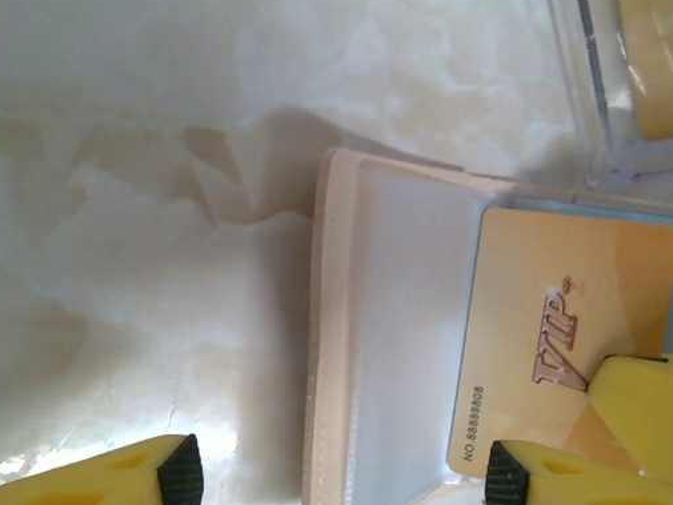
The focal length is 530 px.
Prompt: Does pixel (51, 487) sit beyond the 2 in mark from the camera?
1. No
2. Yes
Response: 2.

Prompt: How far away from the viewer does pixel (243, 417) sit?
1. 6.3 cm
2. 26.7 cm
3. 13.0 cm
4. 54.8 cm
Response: 3.

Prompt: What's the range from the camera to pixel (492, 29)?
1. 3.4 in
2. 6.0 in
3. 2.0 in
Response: 2.

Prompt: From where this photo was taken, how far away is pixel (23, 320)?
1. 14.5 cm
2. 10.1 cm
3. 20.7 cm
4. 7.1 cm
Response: 2.

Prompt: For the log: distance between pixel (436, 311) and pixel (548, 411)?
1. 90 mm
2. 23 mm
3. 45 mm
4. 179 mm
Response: 3.

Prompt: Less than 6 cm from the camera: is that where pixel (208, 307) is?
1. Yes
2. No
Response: 2.

